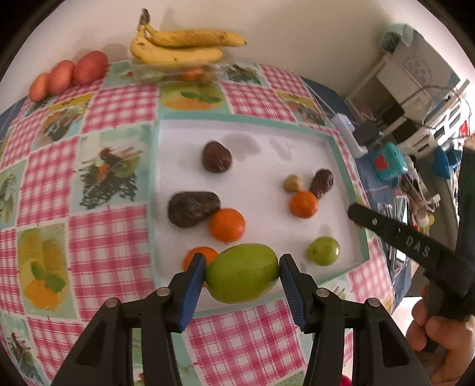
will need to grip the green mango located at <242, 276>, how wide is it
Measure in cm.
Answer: ~5 cm
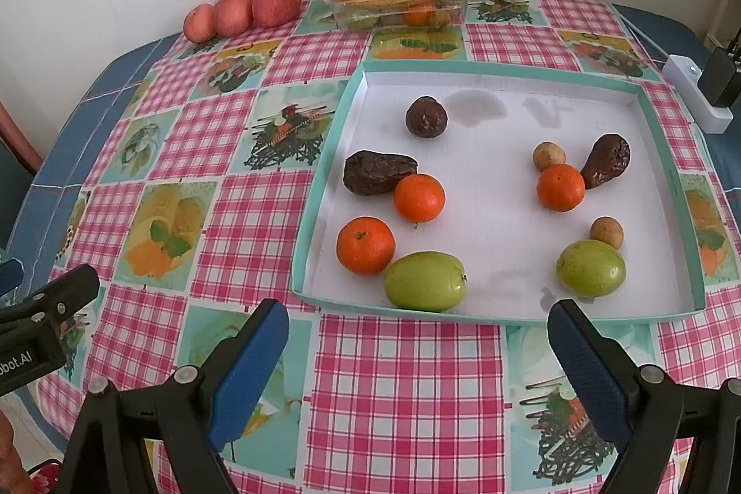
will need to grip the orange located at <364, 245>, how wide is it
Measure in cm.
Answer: ~4 cm
